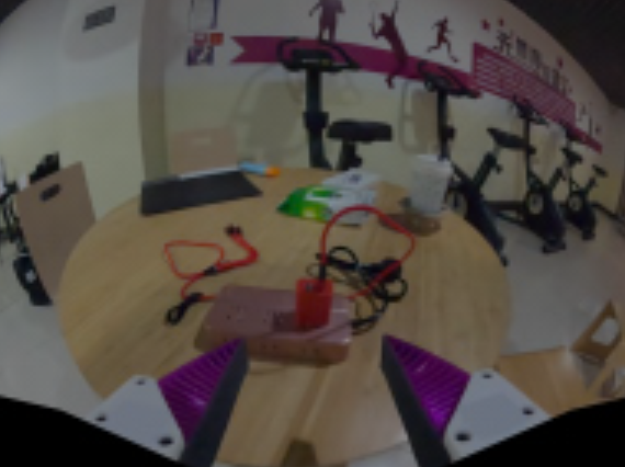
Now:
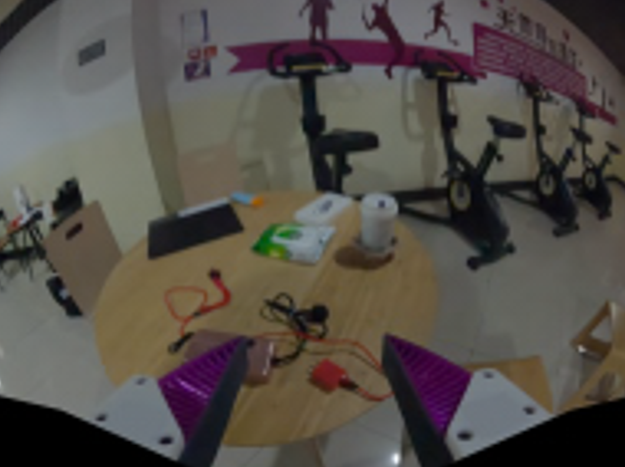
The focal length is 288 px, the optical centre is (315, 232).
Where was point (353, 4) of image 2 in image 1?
[363, 11]
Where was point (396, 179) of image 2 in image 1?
hidden
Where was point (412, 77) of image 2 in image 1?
[412, 89]
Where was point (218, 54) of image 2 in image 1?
[224, 42]
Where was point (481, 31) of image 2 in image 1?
[480, 51]
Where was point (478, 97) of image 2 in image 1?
[472, 115]
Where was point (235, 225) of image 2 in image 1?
[250, 189]
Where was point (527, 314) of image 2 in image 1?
[527, 322]
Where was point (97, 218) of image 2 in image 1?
[77, 182]
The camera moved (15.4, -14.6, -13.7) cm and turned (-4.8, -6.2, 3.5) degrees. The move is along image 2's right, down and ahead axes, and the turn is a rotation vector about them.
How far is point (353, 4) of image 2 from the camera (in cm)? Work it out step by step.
Match in image 1: (363, 11)
Lens distortion: too large to triangulate
Depth ≈ 169.8 cm
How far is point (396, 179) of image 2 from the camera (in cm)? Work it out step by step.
Match in image 1: hidden, so can't triangulate
Depth ≈ 257.6 cm
